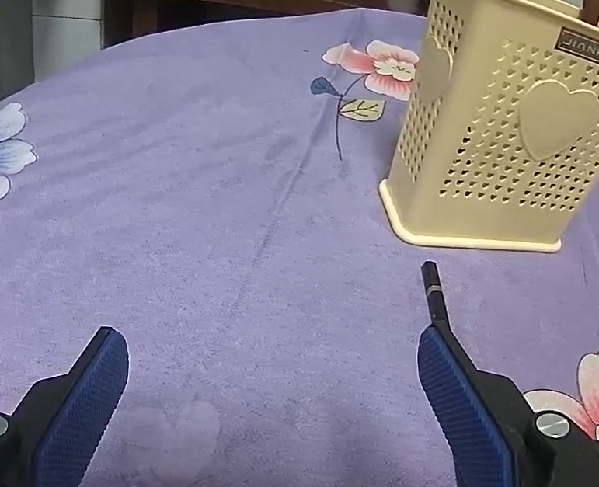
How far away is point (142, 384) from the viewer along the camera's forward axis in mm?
183

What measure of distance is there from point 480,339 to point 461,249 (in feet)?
0.229

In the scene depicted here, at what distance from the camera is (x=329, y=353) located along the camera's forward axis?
214 mm

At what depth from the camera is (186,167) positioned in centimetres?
29.5

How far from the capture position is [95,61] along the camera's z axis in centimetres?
37.7

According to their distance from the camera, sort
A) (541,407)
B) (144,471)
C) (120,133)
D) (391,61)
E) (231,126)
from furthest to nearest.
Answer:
(391,61) > (231,126) > (120,133) > (541,407) > (144,471)

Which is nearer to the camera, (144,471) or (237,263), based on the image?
(144,471)

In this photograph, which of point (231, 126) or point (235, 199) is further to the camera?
point (231, 126)

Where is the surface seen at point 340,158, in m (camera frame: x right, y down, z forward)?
(0.030, -0.060, 0.335)

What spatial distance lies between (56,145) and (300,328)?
0.670 feet

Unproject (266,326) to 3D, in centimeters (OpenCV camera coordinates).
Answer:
(-1.5, 3.9, 21.9)

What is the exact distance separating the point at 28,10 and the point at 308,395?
3.182 ft

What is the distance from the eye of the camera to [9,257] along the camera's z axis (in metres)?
0.213

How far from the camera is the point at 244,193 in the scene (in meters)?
0.287

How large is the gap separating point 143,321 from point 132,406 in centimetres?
4.4

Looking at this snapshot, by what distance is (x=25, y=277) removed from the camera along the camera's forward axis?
0.677 feet

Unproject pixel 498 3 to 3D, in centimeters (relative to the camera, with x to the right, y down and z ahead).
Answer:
(9.1, -10.5, 18.2)

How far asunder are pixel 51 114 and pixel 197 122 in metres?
0.111

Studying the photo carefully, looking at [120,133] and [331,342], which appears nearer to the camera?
[331,342]

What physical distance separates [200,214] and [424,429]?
16.4 cm

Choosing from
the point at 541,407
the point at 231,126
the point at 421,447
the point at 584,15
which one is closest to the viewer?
the point at 421,447

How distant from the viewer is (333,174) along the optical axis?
0.319 meters

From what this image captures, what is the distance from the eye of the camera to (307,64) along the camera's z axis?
1.481 feet
